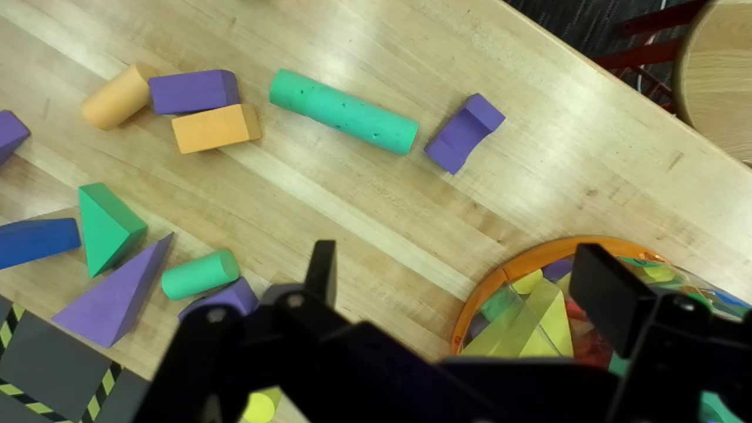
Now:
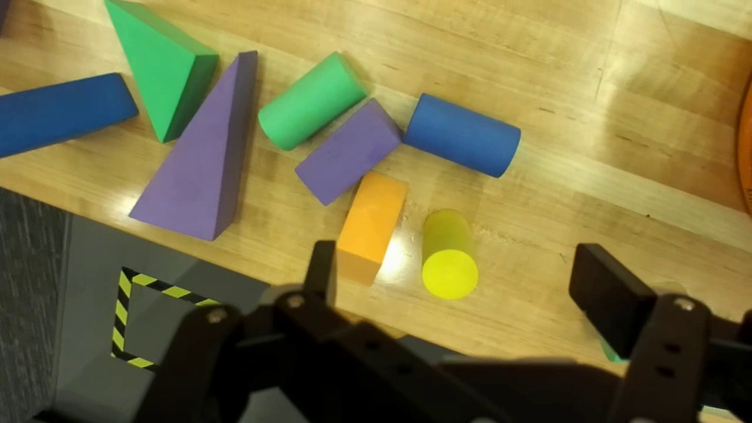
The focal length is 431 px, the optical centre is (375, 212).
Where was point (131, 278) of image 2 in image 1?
hidden
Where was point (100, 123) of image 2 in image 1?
[50, 253]
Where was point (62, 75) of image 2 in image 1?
[31, 208]
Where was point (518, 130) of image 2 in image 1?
hidden
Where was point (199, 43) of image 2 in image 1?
[136, 217]
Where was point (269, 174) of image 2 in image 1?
[163, 306]
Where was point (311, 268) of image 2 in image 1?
on the gripper
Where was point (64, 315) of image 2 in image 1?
out of view
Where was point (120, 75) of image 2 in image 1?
[74, 220]
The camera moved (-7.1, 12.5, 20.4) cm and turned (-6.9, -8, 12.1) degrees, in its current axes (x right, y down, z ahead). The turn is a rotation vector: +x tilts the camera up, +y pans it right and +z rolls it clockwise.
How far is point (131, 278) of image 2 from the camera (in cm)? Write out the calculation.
Same point in image 1: hidden, so can't triangulate
Depth by eye ≈ 161.0 cm
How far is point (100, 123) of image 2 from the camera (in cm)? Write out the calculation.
Same point in image 1: (50, 253)
Lens distortion: small
Corrected for the turn = (50, 253) rotated by (6.9, 8, -12.1) degrees = (147, 255)
Disparity in y = 255 - 123 = 132 px
Pixels from centre = 255 - 212 = 43 px
Depth = (focal length * move down - pixels from centre * move ahead) / disparity = (431 * 12.5 - 43 * 20.4) / 132 = (5387.5 - 877.2) / 132 = 4510.3 / 132 = 34.2 cm
